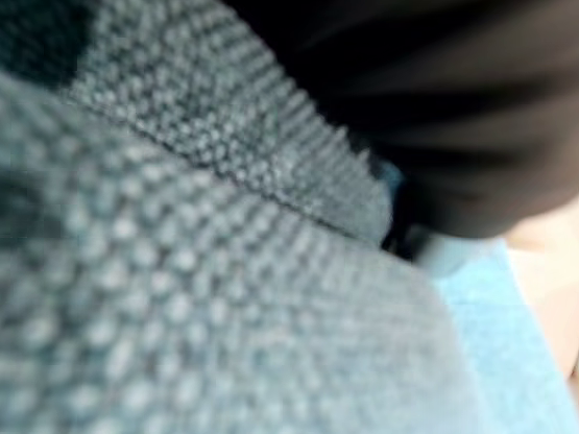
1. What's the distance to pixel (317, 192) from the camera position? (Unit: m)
Somewhere near 0.069 metres.
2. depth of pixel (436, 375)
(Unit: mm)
75 millimetres.
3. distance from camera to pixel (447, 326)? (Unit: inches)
3.3 inches.
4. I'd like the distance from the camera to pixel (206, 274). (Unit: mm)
Roughly 48 millimetres.
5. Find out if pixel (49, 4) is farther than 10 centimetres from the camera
Nope.
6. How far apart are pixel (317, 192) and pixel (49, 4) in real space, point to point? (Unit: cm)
About 5.2 centimetres, straight-line.
